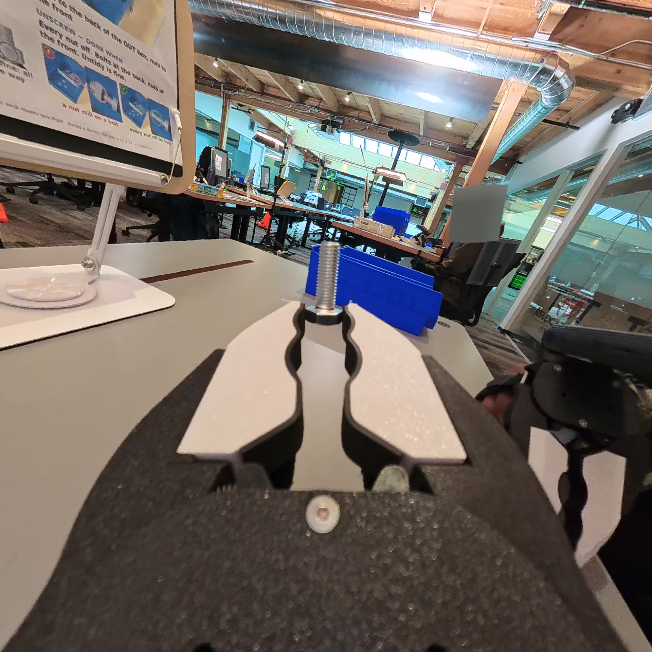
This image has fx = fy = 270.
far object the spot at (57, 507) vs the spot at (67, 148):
The spot at (67, 148)
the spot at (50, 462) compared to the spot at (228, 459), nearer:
The spot at (228, 459)
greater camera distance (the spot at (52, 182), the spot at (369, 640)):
The spot at (52, 182)
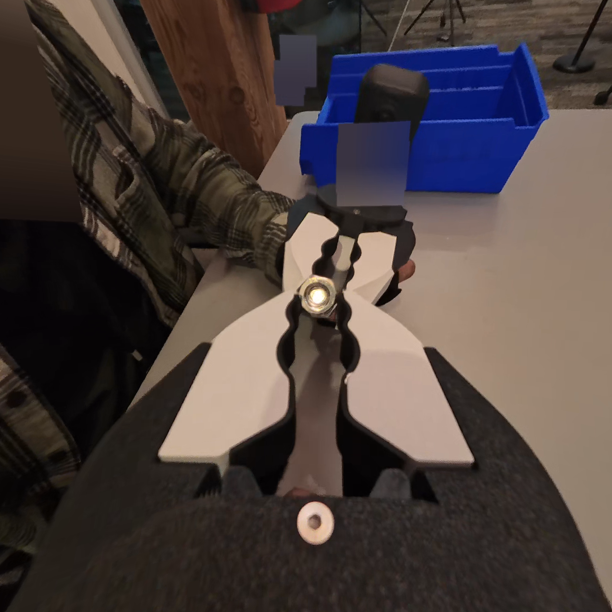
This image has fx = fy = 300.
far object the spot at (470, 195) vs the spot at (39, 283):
The spot at (470, 195)
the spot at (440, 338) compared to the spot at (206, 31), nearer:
The spot at (440, 338)
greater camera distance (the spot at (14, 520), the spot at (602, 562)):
The spot at (14, 520)
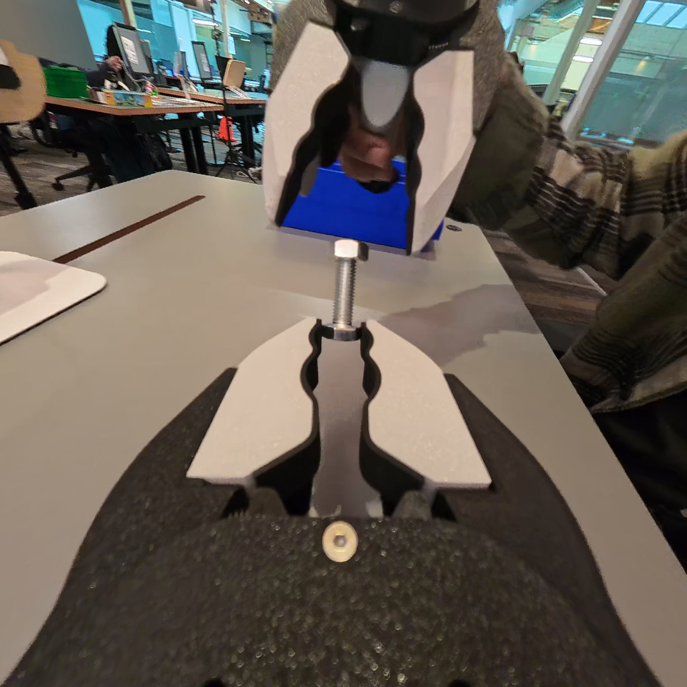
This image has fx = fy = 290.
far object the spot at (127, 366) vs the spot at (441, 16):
The spot at (127, 366)
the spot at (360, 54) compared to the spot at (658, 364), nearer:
The spot at (360, 54)
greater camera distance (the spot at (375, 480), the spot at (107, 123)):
The spot at (107, 123)
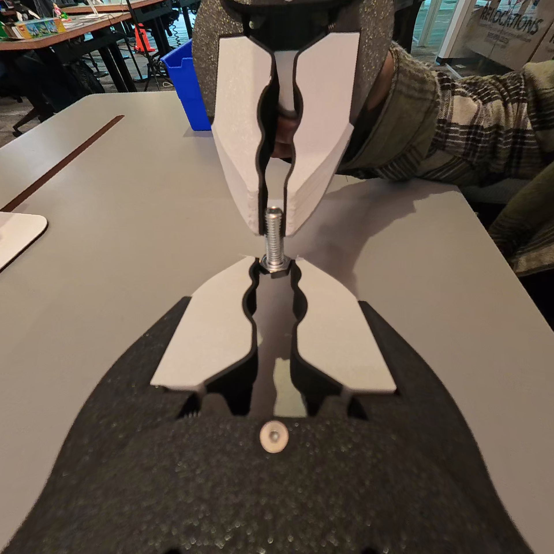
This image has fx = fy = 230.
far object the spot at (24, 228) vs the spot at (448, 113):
The spot at (24, 228)
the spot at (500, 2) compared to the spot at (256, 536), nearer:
The spot at (256, 536)
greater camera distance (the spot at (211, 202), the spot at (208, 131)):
The spot at (208, 131)
